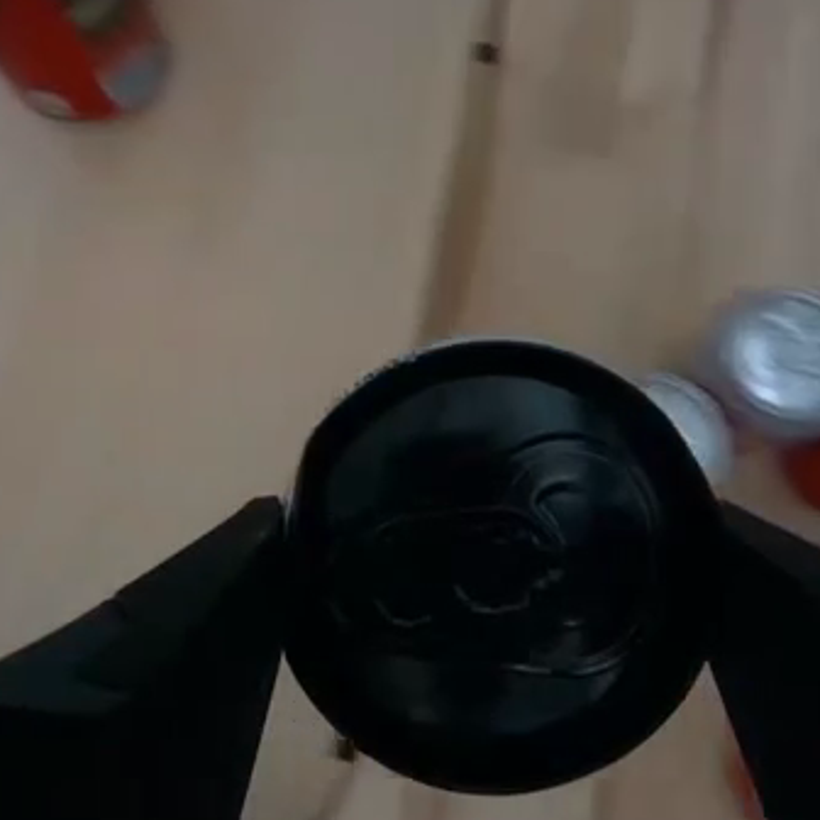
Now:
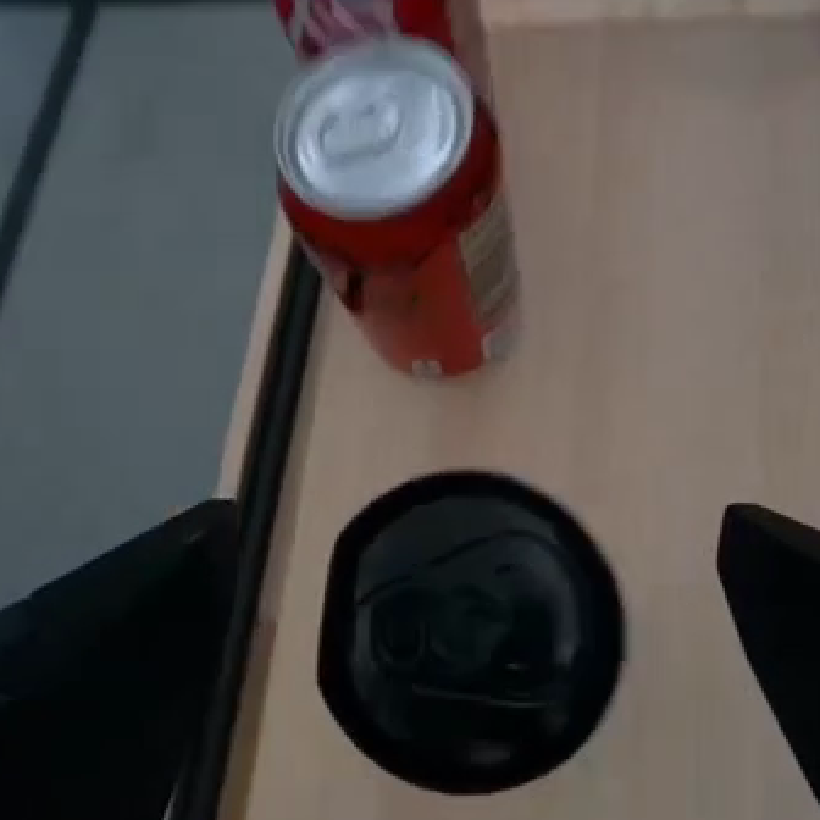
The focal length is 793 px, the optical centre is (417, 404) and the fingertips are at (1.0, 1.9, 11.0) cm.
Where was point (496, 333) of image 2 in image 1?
[121, 70]
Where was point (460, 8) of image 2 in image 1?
out of view
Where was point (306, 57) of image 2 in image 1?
out of view
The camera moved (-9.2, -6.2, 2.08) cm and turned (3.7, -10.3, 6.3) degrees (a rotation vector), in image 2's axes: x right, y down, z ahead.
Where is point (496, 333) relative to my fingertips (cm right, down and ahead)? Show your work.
In image 1: (121, 70)
Lens distortion: small
Without the rotation = (121, 70) rotated by (-3.7, 10.3, -6.3) degrees = (250, 168)
Shift in x = 250 - 496 = -246 px
Pixels from centre = 250 - 417 = -167 px
Depth = (focal length * move right - pixels from centre * move ahead) / shift = (793 * (-9.2) - (-167) * 2.08) / (-246) = (-7295.6 - (-347.36)) / (-246) = -6948.24 / (-246) = 28.2 cm
Right of the camera = (x - centre x) * depth / focal length = (496 - 417) * 28.2 / 793 = 2.8 cm
Down from the camera = (y - centre y) * depth / focal length = (333 - 404) * 28.2 / 793 = -2.5 cm
Offset = (right, down, depth) - fingertips = (2.8, -2.5, 28.2) - (1.0, 1.9, 11.0) = (1.8, -4.4, 17.2) cm
Between the fingers? no
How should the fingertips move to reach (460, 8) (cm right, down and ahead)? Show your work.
In image 1: out of view, so can't triangulate
Depth by eye ~ 25.8 cm
Right of the camera = (x - centre x) * depth / focal length = (460 - 417) * 25.8 / 793 = 1.4 cm
Down from the camera = (y - centre y) * depth / focal length = (8 - 404) * 25.8 / 793 = -12.9 cm
Offset = (right, down, depth) - fingertips = (1.4, -12.9, 25.8) - (1.0, 1.9, 11.0) = (0.4, -14.8, 14.8) cm
Between the fingers? no
